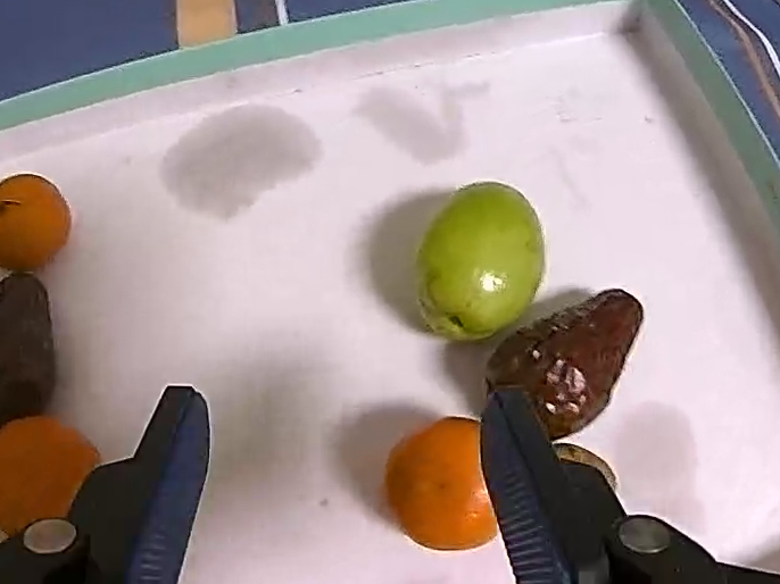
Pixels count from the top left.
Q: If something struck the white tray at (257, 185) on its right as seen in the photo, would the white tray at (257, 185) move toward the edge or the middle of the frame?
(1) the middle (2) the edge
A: 2
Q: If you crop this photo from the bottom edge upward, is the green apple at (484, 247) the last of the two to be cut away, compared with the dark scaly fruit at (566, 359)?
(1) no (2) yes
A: 2
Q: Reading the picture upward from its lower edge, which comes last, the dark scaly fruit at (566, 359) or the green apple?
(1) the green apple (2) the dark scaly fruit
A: 1
